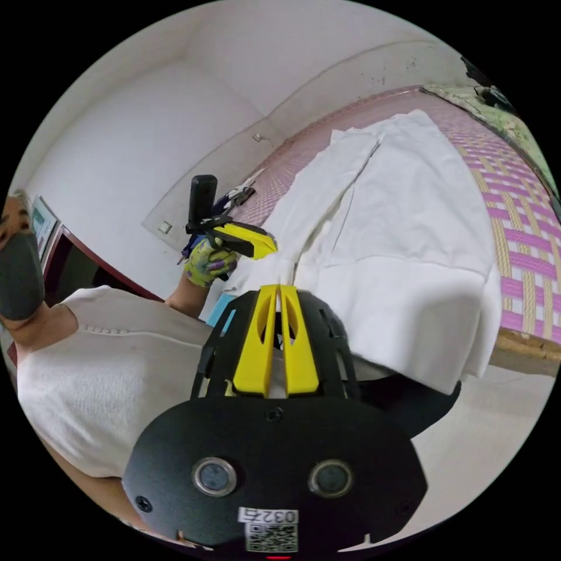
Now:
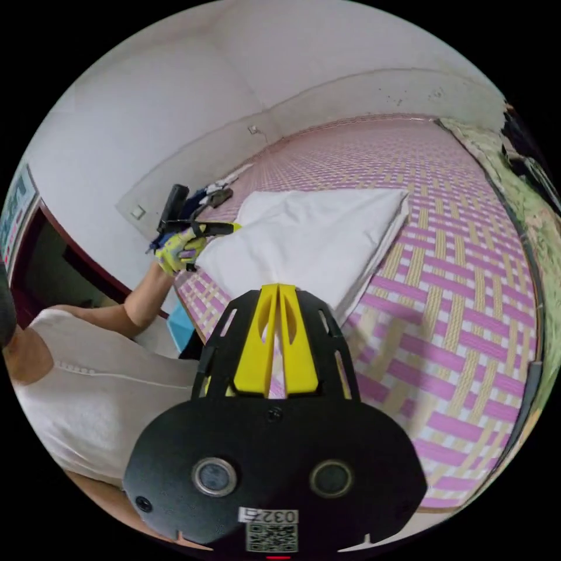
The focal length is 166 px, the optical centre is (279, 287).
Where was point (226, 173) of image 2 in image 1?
[243, 180]
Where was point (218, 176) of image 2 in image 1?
[236, 183]
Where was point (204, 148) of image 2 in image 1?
[217, 161]
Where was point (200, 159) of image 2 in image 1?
[215, 171]
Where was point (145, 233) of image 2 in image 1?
[174, 246]
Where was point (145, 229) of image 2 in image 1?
[174, 243]
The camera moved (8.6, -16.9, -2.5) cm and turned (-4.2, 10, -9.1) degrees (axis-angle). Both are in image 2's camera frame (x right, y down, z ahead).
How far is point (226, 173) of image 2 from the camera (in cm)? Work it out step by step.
In image 1: (243, 180)
Lens distortion: too large to triangulate
Depth by eye ≈ 148.7 cm
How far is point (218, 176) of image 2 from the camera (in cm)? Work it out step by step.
In image 1: (236, 183)
Lens distortion: too large to triangulate
Depth by eye ≈ 144.5 cm
